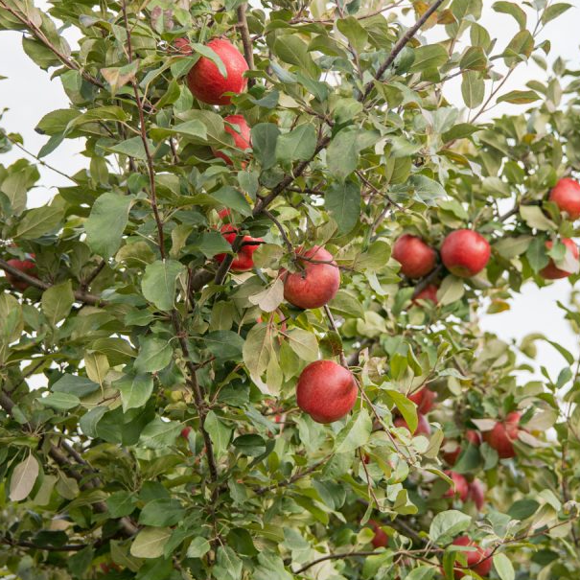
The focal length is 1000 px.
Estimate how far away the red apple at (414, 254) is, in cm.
278.5
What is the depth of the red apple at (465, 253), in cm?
266.4
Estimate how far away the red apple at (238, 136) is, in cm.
177.5
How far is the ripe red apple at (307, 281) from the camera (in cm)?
172.6
